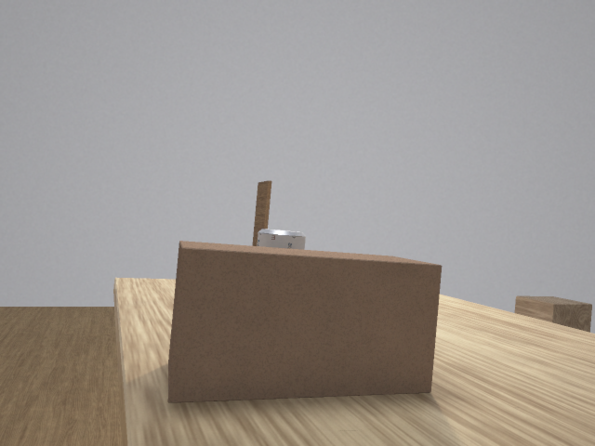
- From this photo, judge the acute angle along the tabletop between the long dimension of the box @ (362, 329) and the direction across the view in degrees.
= 17
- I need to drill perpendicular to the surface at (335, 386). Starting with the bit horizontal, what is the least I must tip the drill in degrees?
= 0
